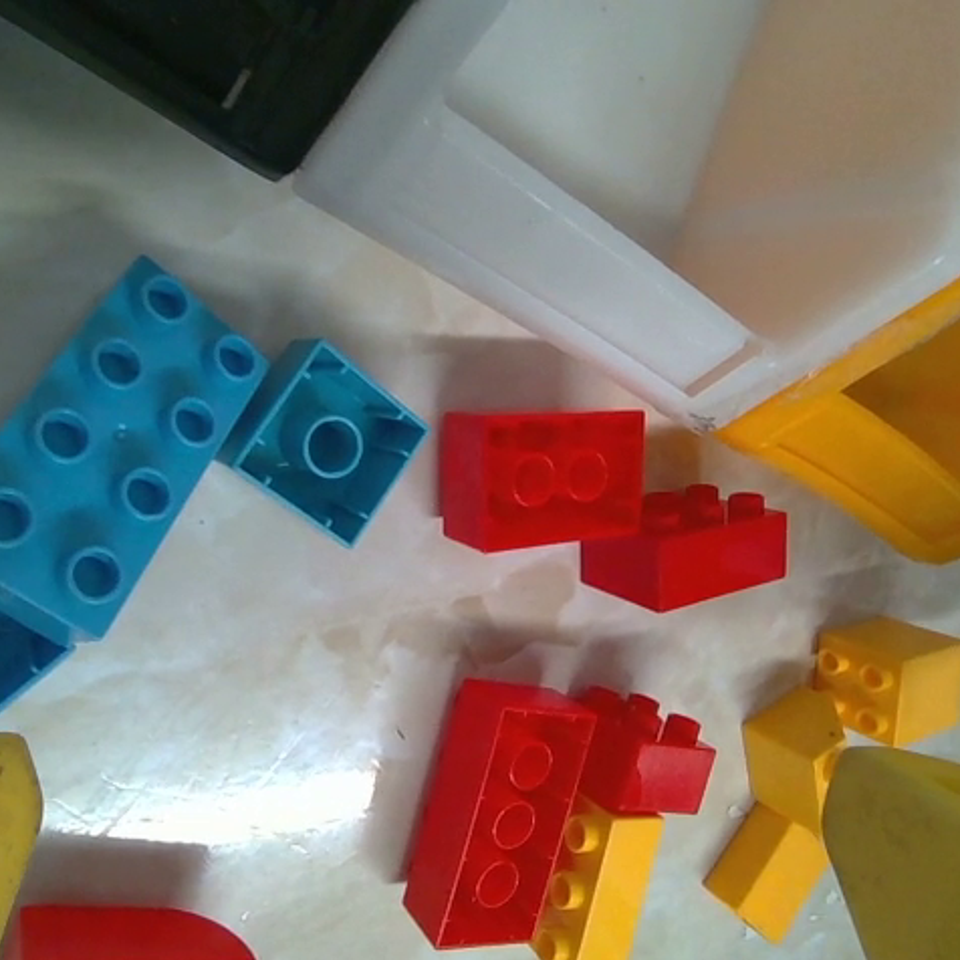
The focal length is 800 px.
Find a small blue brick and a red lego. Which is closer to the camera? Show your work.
Small blue brick: pixel (321, 438), depth: about 16.8 cm
Red lego: pixel (527, 478), depth: about 19.1 cm
Depths: 16.8 < 19.1
Closer: small blue brick
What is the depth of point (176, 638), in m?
0.177
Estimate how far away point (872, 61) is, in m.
0.183
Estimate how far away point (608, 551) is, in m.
0.216
